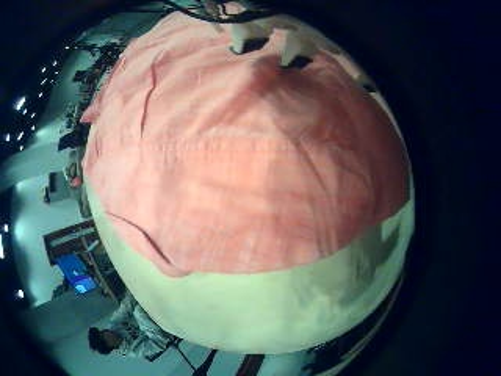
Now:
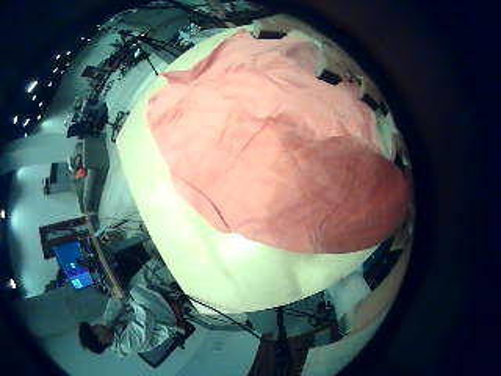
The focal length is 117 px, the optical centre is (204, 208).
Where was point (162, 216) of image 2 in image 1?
[115, 259]
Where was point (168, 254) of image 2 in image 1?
[128, 286]
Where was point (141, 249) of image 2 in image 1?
hidden
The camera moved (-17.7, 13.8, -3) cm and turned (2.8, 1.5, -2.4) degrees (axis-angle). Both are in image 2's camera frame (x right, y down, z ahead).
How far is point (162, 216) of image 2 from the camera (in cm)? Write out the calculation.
Same point in image 1: (115, 259)
Lens distortion: too large to triangulate
Depth by eye ≈ 30.4 cm
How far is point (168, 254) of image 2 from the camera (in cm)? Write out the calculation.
Same point in image 1: (128, 286)
Lens distortion: too large to triangulate
Depth by eye ≈ 31.9 cm
